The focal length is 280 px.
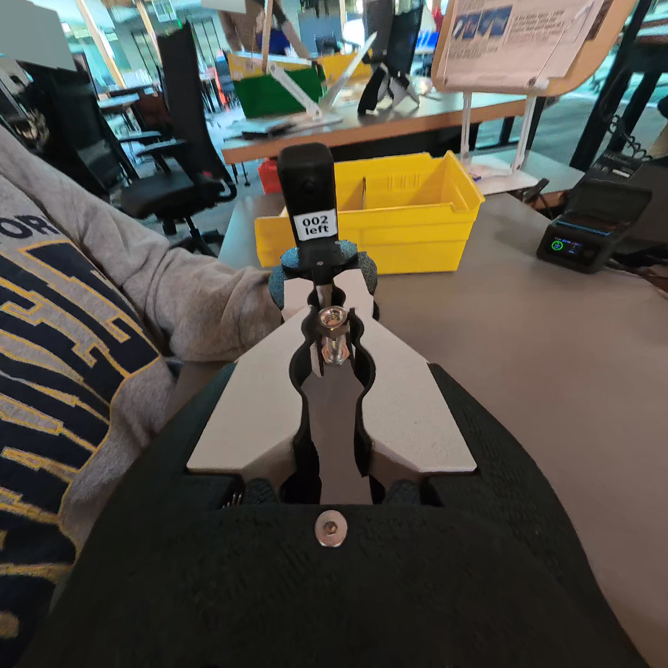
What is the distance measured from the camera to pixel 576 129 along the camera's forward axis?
2.749m

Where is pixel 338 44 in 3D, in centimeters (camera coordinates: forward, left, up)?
(208.1, -3.5, 215.4)

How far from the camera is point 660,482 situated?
20.3cm

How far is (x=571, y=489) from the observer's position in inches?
8.16

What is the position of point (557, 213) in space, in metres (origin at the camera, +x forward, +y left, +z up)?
(0.560, -0.446, 0.241)

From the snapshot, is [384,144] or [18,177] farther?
[384,144]

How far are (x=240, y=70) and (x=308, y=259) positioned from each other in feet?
3.395

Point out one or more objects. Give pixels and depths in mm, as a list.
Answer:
- table (506,361): 291 mm
- yellow bin (397,231): 360 mm
- bolt (335,343): 163 mm
- nut (333,321): 152 mm
- grey sweatshirt (72,361): 241 mm

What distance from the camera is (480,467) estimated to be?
0.064 meters

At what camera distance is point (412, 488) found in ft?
0.195

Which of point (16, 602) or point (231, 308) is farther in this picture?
point (231, 308)

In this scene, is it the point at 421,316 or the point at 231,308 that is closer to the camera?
the point at 231,308

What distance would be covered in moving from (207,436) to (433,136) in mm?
877

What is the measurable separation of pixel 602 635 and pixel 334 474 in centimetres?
21.2

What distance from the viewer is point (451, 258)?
1.261ft

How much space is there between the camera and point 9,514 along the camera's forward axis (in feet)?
0.564

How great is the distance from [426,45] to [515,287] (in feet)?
15.126

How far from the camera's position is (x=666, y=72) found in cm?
127.7
